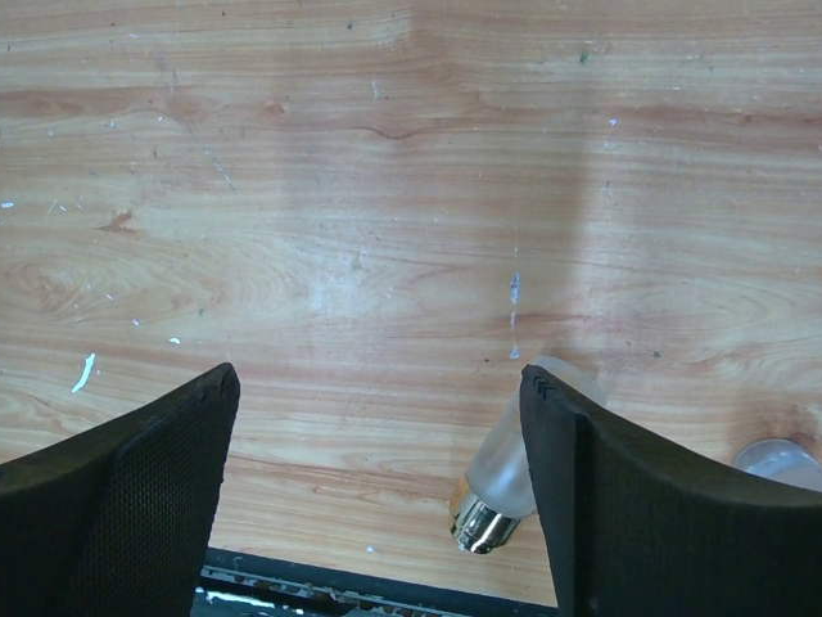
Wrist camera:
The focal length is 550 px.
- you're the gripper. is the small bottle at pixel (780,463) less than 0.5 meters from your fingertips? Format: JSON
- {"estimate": true}
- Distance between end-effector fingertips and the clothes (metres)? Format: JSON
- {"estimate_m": null}
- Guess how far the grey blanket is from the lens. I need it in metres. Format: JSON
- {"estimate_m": null}
